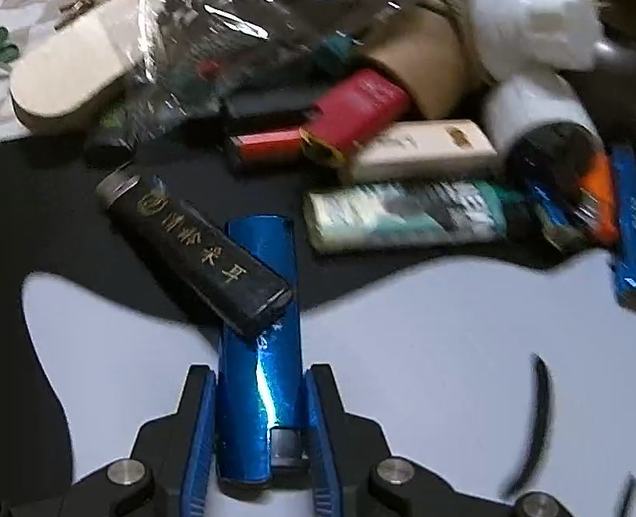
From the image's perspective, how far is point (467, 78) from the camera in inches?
6.80

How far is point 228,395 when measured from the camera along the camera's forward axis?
11.2 cm

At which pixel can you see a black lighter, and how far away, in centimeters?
(195, 257), 12.6 centimeters

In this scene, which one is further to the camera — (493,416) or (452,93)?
(452,93)

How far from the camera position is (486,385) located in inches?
5.04

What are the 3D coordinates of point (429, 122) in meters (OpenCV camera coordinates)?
(0.043, -0.051, 0.172)

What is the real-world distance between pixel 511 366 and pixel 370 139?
8.7cm

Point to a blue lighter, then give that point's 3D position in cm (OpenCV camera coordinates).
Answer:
[258,349], at (-1.5, 2.3, 11.7)

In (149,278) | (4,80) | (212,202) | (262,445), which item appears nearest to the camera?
(262,445)

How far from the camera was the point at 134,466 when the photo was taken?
0.248 ft

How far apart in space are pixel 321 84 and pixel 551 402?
5.33 inches

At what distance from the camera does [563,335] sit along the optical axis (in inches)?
5.50

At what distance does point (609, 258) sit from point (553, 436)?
7.9 cm

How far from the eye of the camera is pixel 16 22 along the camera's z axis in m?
0.223

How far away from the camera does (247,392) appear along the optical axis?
0.367 ft

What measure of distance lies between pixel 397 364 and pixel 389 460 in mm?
49

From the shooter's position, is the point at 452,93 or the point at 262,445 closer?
the point at 262,445

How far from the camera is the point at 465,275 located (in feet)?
0.492

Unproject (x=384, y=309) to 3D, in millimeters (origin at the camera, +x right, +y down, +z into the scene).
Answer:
(20, 15, 139)
